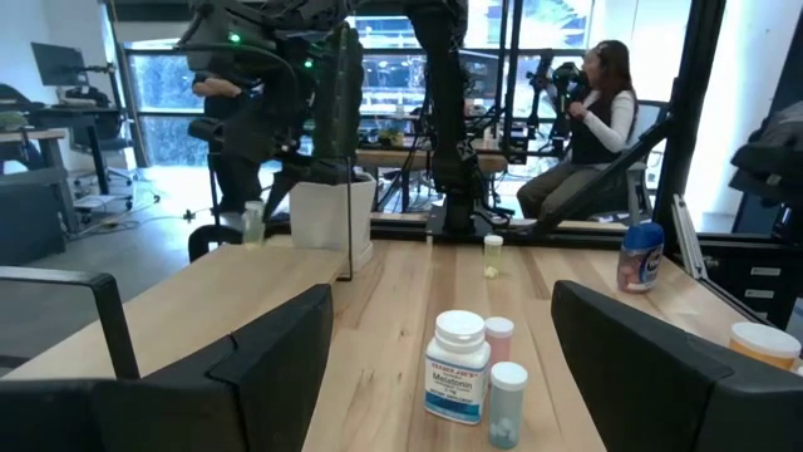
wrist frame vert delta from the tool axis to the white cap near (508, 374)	down: 14.6 centimetres
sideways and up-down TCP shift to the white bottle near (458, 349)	right: 3.0 centimetres and down: 13.7 centimetres
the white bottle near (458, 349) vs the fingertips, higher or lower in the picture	lower
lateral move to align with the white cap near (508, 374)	right: 6.5 centimetres
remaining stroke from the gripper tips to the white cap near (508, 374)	14.7 centimetres
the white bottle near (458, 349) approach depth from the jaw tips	16.6 centimetres
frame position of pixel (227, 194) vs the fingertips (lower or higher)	higher
